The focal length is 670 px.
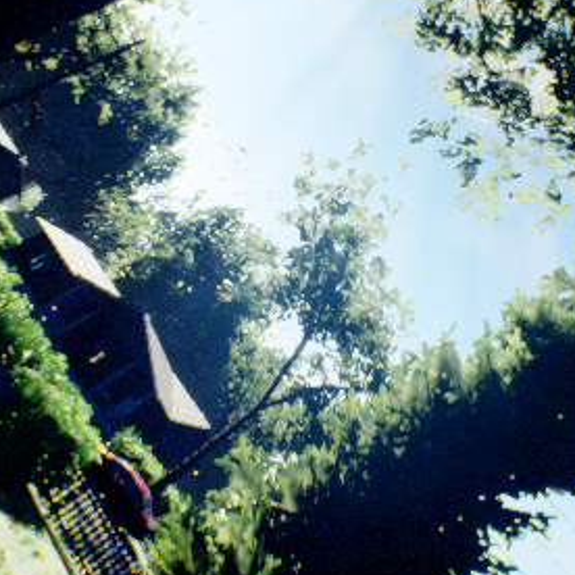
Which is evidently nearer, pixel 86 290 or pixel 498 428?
pixel 498 428

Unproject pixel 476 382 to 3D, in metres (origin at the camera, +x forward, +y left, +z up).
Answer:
(16.51, -4.68, -2.24)

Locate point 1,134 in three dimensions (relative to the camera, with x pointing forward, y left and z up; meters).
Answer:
(71.36, 30.16, 16.60)

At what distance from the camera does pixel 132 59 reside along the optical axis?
52.9 meters

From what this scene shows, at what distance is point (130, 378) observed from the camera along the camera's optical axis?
1983 inches

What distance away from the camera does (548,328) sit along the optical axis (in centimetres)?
1707

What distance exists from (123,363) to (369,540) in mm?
38973

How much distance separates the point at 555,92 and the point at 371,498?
8632 mm

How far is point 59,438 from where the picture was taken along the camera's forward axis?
634 inches

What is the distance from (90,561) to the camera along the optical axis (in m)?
17.2

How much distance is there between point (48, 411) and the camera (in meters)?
14.9

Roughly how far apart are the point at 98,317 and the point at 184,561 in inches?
1544

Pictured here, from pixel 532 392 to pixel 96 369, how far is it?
40.3 metres

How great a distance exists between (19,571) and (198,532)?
15.1ft

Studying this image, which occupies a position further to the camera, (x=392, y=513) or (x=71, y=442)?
(x=71, y=442)

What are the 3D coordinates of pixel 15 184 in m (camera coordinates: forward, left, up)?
(75.05, 29.83, 11.82)

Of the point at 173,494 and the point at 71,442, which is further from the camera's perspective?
the point at 173,494

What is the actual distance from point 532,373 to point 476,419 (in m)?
2.26

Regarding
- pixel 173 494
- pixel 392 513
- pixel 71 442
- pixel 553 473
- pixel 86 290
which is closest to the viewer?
pixel 392 513

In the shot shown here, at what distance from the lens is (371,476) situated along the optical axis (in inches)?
587

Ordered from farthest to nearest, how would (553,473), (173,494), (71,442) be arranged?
1. (173,494)
2. (71,442)
3. (553,473)

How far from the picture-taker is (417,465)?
601 inches

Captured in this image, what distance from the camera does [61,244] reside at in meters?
55.9
